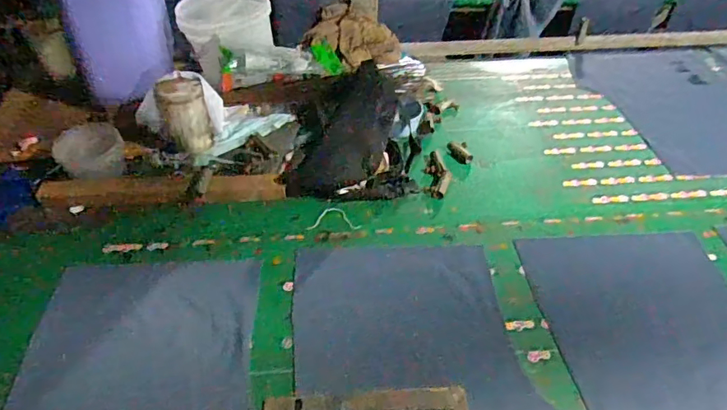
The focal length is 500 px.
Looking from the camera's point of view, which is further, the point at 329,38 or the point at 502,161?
the point at 329,38

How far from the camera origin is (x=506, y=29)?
6.530ft

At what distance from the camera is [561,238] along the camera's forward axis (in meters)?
0.885

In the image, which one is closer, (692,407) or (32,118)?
(692,407)

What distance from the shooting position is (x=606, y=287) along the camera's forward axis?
31.50 inches

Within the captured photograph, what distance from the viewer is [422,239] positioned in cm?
87.6

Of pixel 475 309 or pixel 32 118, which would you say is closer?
pixel 475 309

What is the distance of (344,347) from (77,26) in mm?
836

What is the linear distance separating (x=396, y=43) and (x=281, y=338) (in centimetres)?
82.8

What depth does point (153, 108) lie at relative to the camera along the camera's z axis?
100.1 centimetres

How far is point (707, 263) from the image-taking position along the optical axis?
0.839 m

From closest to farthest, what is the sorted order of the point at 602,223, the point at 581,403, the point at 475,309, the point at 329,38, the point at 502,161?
the point at 581,403, the point at 475,309, the point at 602,223, the point at 502,161, the point at 329,38

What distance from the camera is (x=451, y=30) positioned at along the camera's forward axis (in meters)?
2.061

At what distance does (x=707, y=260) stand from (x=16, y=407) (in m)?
1.033

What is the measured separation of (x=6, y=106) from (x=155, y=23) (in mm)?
373

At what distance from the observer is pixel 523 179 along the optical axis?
3.363 ft

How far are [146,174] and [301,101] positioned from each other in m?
0.354

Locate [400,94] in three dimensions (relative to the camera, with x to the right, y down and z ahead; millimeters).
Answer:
(81, -241, 1083)

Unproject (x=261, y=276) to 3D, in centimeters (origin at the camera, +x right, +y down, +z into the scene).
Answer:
(-16.5, 11.6, 81.0)

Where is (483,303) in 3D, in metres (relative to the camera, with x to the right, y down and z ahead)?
(0.184, 0.150, 0.759)

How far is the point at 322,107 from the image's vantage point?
109.0 centimetres

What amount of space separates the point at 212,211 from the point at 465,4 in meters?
1.494

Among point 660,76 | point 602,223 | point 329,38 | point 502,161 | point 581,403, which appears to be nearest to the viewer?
point 581,403
